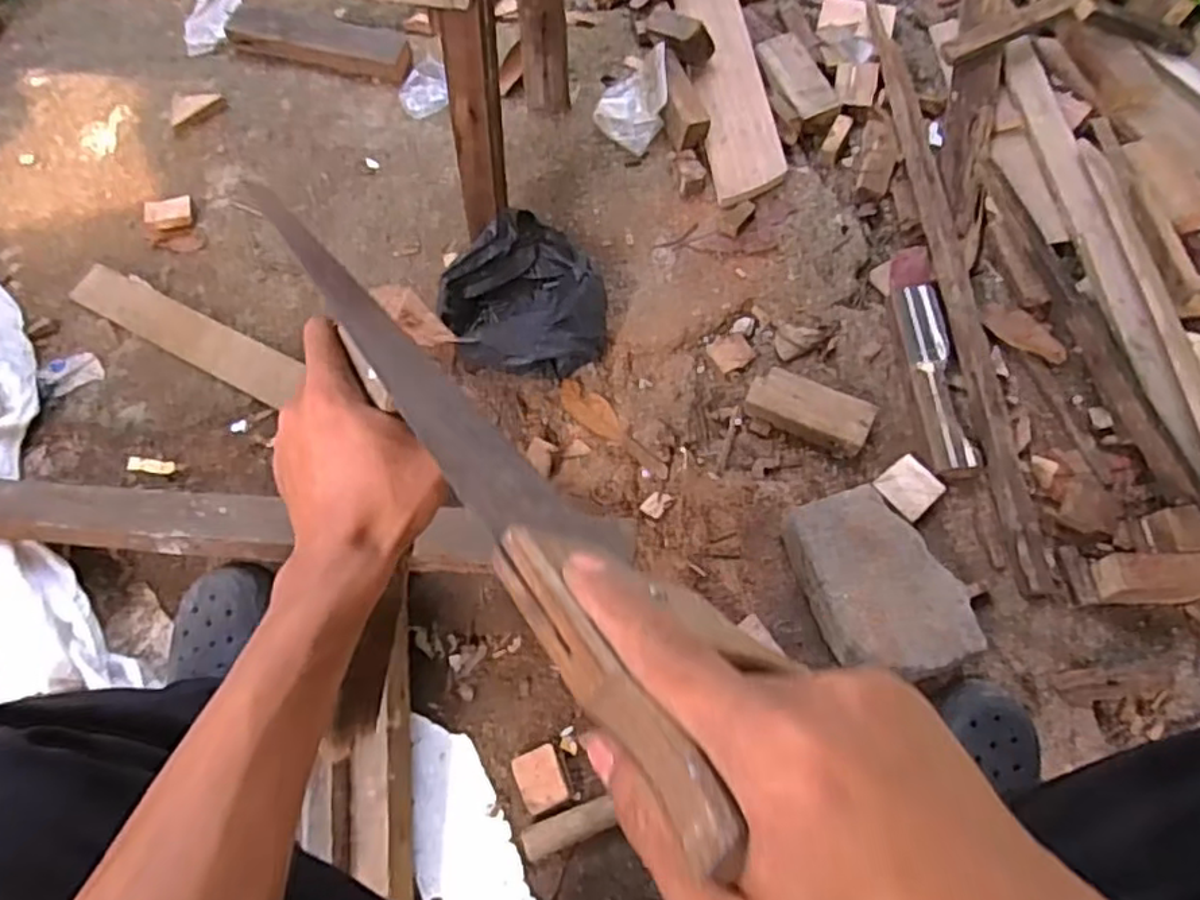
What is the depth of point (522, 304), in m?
0.910
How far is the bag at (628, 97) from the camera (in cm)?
109.4
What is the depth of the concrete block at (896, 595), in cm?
80.6
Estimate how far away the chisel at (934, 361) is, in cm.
94.1
